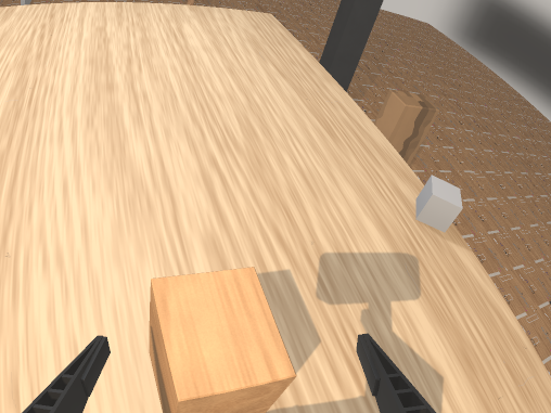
the block at pixel (215, 351) z distance from camera: 150 mm.
depth order the spot at (151, 363) vs the spot at (259, 157) - farther: The spot at (259, 157).
closer to camera (the spot at (266, 100) vs the spot at (388, 126)): The spot at (266, 100).
the block at pixel (215, 351) to the spot at (143, 164) straight line: 221 mm.
the spot at (143, 164) camera range: 330 mm.
spatial distance the spot at (35, 51) to the spot at (388, 126): 1181 mm.
the spot at (282, 129) camera distance: 426 mm.
